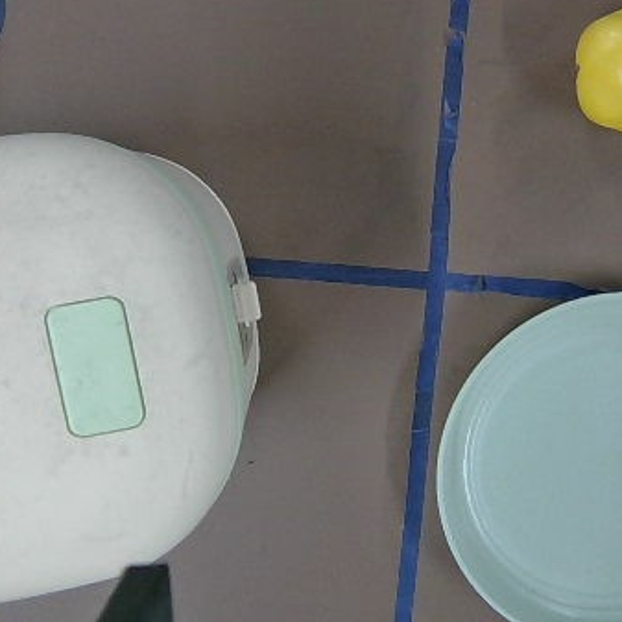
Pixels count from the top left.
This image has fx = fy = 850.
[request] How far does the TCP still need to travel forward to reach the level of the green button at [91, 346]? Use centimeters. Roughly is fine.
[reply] The green button at [91, 346]: 13 cm.
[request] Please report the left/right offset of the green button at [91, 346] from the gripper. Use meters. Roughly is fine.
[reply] I'd say 0.10 m left.
